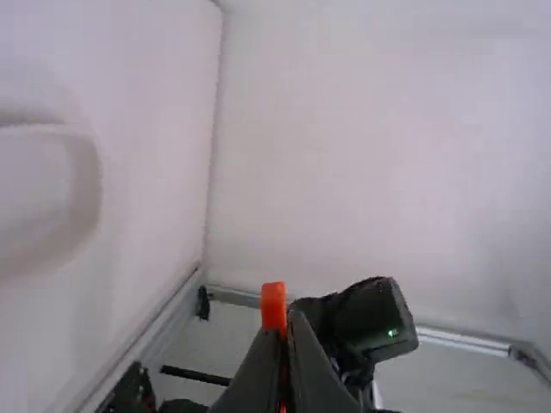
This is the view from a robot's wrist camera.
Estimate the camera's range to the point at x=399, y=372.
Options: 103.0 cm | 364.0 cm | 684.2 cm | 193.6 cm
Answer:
103.0 cm
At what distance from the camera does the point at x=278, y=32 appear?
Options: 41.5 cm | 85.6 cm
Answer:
85.6 cm
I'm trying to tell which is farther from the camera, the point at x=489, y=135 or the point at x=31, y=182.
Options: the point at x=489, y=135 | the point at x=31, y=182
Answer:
the point at x=489, y=135
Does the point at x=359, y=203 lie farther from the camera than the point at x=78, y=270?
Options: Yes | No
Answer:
Yes
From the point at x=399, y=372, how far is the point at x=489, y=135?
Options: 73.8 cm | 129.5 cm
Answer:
73.8 cm
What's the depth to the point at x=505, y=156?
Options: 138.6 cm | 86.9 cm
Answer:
86.9 cm
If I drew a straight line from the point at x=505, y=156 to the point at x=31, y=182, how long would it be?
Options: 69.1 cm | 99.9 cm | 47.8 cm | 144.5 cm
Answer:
99.9 cm
